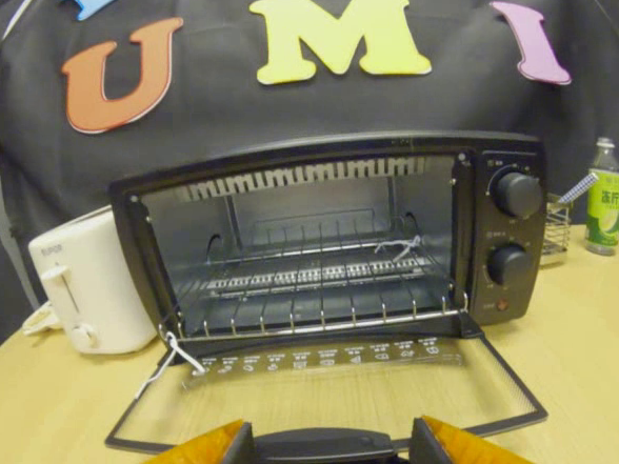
So how far away from us is the green bottle near (605, 197) in this picture (cm)? No need to be exact. Format: JSON
Answer: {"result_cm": 37}
Could you estimate how far the spot at (278, 222) is from the camera (cm)? No need to be exact. Format: JSON
Answer: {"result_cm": 44}
From the camera's point of view, which is nearer: the white toaster near (94, 284) or the black toaster oven near (335, 233)? Format: JSON
Answer: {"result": "white toaster"}
How far away does the spot at (281, 168) sit from the point where this was shot (cm)? No need to be exact. Format: JSON
Answer: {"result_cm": 23}
For this image, determine the depth of the spot at (361, 213). Answer in cm. No need to be exact. Format: JSON
Answer: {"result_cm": 45}
